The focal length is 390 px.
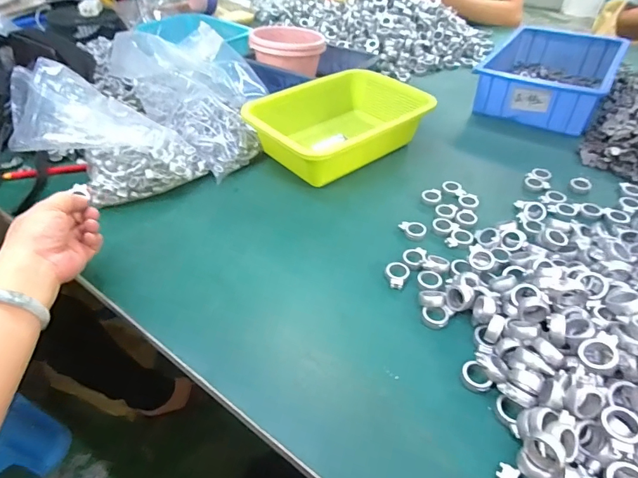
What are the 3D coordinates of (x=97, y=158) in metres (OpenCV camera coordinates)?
(-0.302, -0.109, 0.534)

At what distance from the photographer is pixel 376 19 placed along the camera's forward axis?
90.4 cm

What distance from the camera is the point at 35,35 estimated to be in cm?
65.5

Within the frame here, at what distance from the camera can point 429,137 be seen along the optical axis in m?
0.678

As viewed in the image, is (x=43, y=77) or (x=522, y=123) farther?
(x=522, y=123)

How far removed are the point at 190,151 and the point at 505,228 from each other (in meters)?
0.444

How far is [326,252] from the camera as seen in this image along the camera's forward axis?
461 millimetres

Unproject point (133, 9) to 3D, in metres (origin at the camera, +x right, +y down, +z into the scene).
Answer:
(-0.502, -0.620, 1.059)

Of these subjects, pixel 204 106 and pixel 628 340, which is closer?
pixel 628 340

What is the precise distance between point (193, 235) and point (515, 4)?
3.606 ft

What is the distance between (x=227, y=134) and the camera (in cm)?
61.1

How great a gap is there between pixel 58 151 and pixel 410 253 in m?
0.562

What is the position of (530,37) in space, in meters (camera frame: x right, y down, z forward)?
(0.443, -0.423, 0.820)

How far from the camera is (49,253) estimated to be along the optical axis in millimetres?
364

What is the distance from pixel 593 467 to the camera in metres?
0.286

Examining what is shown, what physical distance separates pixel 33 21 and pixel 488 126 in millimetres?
1075

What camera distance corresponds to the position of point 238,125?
64.4 centimetres

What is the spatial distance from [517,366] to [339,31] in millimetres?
833

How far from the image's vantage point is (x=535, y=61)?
842 millimetres

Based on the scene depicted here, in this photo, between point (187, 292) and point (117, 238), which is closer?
point (187, 292)

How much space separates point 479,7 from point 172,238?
3.405ft

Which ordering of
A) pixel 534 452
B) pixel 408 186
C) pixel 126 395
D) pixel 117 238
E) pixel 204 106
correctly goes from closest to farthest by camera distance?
pixel 534 452, pixel 117 238, pixel 408 186, pixel 204 106, pixel 126 395

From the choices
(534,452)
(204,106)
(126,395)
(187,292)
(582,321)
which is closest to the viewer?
(534,452)
